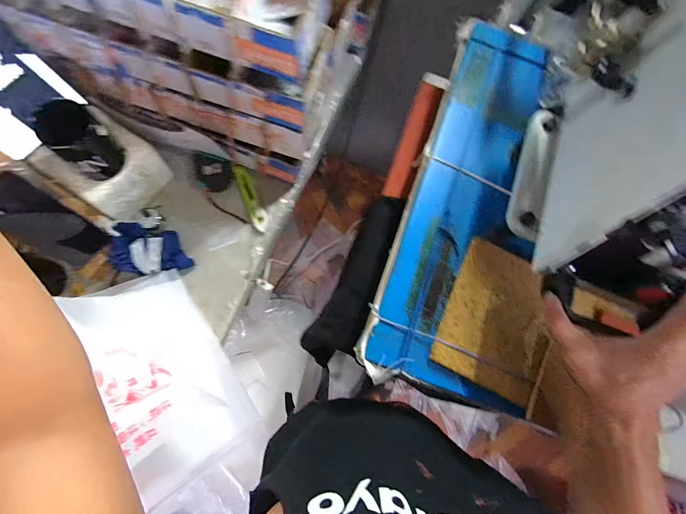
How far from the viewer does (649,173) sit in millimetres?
253

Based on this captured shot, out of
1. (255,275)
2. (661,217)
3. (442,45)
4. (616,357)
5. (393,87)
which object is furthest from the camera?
(393,87)

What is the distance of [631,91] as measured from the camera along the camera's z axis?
298 mm

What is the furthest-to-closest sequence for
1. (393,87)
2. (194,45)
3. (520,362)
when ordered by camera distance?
(393,87) → (194,45) → (520,362)

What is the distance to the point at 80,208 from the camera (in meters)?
0.551

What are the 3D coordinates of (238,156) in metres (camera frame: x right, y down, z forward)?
(-0.218, -0.209, 0.671)

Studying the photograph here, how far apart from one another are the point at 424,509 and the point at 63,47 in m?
0.812

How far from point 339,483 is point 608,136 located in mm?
407

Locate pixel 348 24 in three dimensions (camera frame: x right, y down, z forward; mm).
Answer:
(11, -488, 680)

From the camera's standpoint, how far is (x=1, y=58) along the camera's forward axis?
0.511 metres

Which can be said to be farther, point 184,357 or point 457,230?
point 184,357

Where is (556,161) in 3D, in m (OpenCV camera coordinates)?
(0.259, -0.115, 0.385)

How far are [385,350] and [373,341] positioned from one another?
0.019m

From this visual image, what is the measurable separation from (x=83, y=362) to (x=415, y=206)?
0.428 meters

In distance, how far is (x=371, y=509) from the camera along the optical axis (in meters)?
0.212

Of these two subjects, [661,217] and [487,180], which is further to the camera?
[487,180]

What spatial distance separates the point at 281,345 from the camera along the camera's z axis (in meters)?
0.925

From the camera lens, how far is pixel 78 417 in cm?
25.7

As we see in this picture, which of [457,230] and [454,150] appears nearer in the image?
[457,230]

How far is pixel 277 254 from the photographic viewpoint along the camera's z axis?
150.5cm

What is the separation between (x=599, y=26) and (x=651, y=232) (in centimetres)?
21.5

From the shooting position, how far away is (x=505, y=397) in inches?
15.78

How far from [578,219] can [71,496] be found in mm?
474
